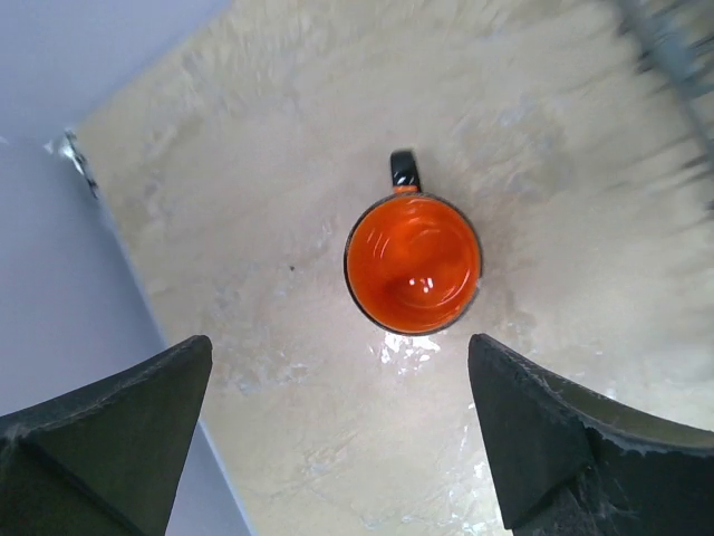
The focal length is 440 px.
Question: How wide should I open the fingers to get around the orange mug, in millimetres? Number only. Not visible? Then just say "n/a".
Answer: 87

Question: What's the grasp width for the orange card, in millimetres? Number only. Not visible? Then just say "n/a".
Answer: n/a

